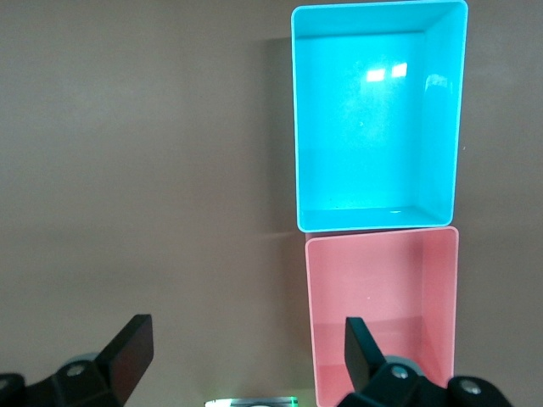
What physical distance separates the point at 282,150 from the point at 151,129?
23.2 centimetres

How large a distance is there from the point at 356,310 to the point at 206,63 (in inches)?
21.03

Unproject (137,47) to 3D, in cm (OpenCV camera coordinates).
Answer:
(-22.9, -26.3, 54.5)

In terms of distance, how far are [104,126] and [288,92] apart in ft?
1.069

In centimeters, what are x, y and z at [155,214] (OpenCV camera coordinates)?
(-21.8, 1.9, 60.5)

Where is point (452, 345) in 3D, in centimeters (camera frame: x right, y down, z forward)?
(30.1, 23.7, 54.6)

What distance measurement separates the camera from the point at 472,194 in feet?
1.956

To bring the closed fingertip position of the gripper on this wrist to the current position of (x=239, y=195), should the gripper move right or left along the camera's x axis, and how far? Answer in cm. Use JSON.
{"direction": "left", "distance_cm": 5.1}

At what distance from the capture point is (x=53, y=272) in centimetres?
62.9

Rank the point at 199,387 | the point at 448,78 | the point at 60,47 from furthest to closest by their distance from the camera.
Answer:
1. the point at 199,387
2. the point at 60,47
3. the point at 448,78

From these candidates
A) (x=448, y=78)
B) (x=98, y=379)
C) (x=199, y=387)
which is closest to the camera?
(x=98, y=379)

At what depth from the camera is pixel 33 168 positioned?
0.587 m

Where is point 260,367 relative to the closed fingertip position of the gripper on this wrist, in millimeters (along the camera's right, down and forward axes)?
(-15, 276, 509)

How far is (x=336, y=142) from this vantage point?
22.83 inches

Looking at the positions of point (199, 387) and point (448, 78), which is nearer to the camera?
point (448, 78)

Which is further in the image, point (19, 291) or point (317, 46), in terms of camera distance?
point (19, 291)

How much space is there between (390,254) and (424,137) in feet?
0.725

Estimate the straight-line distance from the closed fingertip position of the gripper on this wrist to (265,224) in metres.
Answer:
0.446

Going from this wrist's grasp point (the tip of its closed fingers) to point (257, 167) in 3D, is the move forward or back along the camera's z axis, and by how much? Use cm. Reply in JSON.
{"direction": "forward", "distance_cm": 42.3}

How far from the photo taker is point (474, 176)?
59.0 cm

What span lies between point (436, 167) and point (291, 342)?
0.428 m

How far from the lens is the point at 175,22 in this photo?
53.7 centimetres

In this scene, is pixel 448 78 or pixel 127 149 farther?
pixel 127 149

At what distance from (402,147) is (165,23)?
0.456 m

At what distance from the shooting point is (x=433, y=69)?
20.65 inches

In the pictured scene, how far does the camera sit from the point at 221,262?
2.049ft

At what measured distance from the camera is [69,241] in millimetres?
616
